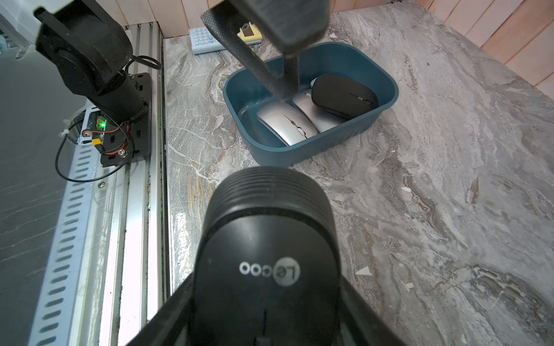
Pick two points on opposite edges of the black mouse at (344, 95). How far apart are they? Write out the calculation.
Real size: about 6.1 cm
Edge pixels: (336, 115), (352, 80)
Size in pixels = sqrt((352 - 336)^2 + (115 - 80)^2) = 38 px
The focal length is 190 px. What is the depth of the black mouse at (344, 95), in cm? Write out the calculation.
Depth = focal length * real size / size in pixels = 190 * 6.1 / 38 = 30.5 cm
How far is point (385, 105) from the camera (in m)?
0.26
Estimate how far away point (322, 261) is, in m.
0.07
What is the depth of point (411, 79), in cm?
39.2
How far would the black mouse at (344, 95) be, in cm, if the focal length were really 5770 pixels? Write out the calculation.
Depth = focal length * real size / size in pixels = 5770 * 6.1 / 38 = 926.2 cm
